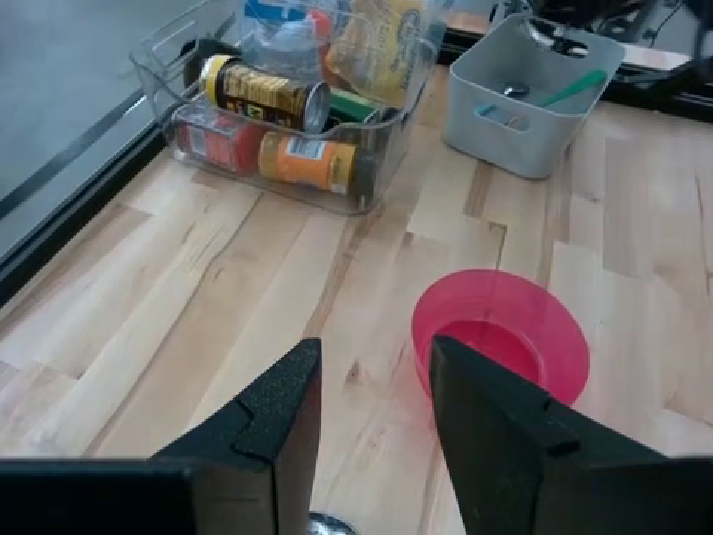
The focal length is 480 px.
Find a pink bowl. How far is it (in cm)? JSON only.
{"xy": [483, 306], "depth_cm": 37.0}
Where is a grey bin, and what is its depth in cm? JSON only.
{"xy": [519, 134], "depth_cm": 46.2}
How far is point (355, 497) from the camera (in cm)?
30.0
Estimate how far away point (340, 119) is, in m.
0.460
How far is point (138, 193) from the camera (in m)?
0.468
